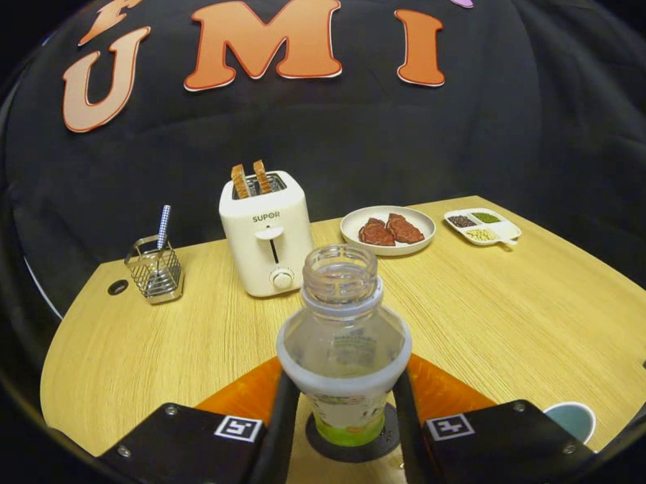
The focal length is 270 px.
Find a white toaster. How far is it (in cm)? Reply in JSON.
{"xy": [264, 218], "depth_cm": 33.0}
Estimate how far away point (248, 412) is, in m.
0.08
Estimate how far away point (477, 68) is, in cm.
61.6
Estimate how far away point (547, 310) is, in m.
0.33
